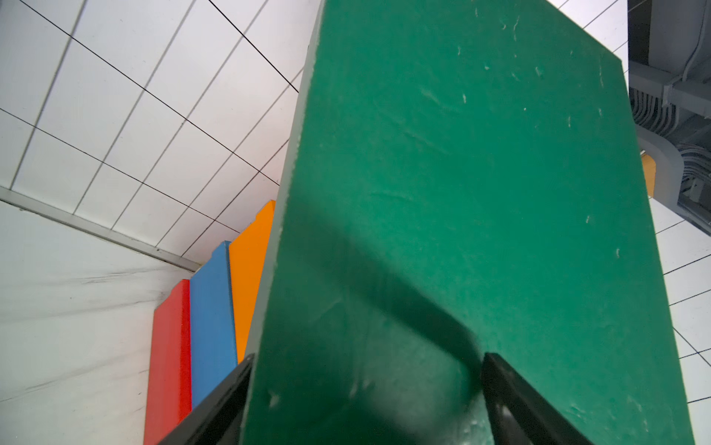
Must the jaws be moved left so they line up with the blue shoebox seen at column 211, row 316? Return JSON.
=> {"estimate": true}
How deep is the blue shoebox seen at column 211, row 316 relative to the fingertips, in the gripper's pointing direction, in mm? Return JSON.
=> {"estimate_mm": 224}
